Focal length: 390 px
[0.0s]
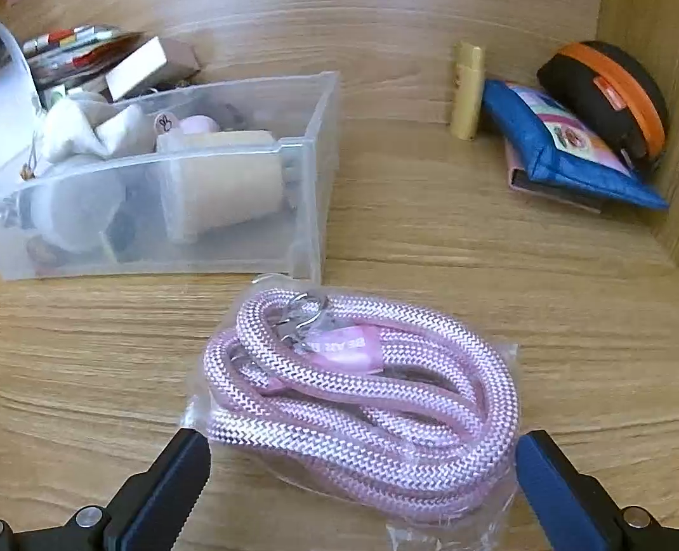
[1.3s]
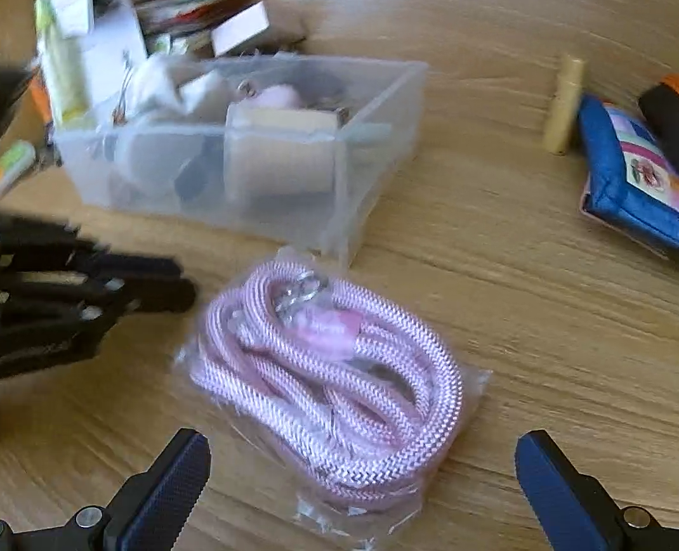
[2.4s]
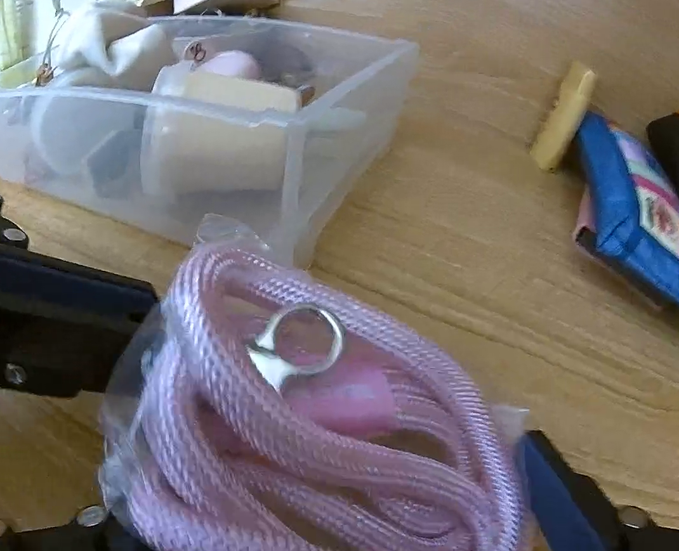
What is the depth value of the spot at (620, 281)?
8.4 inches.

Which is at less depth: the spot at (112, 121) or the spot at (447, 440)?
The spot at (447, 440).

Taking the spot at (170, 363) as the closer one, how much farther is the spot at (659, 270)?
3.2 inches.

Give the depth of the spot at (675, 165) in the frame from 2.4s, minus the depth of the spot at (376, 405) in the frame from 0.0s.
2.3 inches.

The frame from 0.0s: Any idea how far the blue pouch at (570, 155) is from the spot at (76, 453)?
12.8 inches.

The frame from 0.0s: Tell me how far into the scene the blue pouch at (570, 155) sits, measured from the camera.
8.9 inches.

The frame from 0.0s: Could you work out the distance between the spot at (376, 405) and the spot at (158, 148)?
6.9 inches.

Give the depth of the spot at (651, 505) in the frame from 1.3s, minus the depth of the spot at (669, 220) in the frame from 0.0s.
-4.8 inches.

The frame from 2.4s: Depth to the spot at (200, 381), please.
2.9 inches.

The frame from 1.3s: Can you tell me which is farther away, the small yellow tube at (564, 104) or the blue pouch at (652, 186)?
The small yellow tube.

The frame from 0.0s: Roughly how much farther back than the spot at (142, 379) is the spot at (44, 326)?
1.0 inches.

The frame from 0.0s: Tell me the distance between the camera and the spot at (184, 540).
4.1 inches.

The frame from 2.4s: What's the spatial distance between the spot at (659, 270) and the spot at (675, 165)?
4.0 inches.

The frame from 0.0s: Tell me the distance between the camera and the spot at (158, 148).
7.6 inches.

